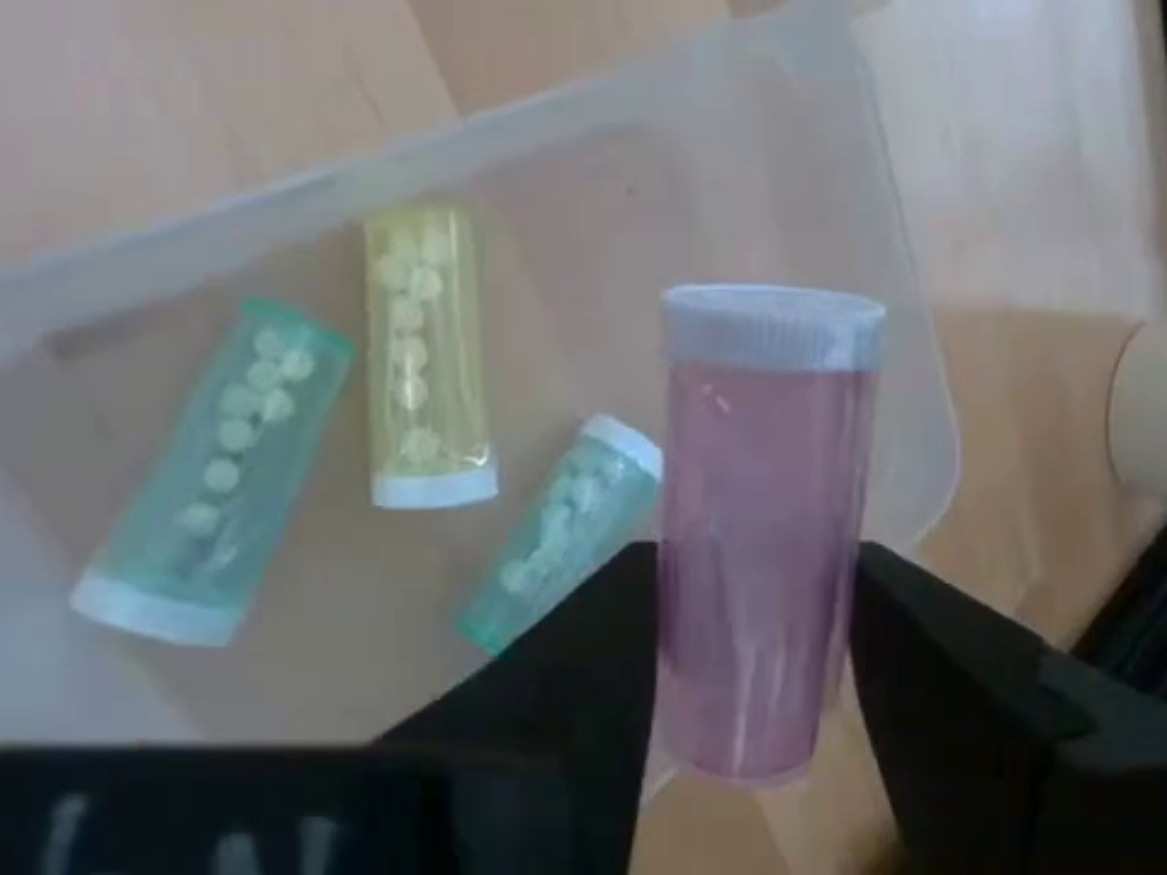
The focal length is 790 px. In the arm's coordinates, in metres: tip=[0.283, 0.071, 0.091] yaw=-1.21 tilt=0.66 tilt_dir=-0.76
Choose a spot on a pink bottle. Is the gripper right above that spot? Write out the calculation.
Pink bottle: at (762, 526)
Spot straight below the gripper: (495, 479)
Error right in the picture ≈ -0.013 m, ignoring height (the point only appears right of the landing spot because of the viewpoint)
Error up in the picture ≈ 0.010 m, ignoring height (the point only appears below the landing spot because of the viewpoint)
Picture right, in the arm's axes = (cos(yaw), sin(yaw)) = (cos(-1.21), sin(-1.21)) = (0.353, -0.936)
Picture up, in the arm's axes = (-sin(yaw), cos(yaw)) = (0.936, 0.353)
Move = error right * picture right + error up * picture up = -0.013 * (0.353, -0.936) + 0.010 * (0.936, 0.353) = (0.005, 0.016) m
Goal = tip + move = (0.283, 0.071) + (0.005, 0.016) = (0.288, 0.087) m
Distance to move = sqrt(0.005^2 + 0.016^2) = 0.017 m
Lined up (within 0.02 m)? 0.017 < 0.02, so yes
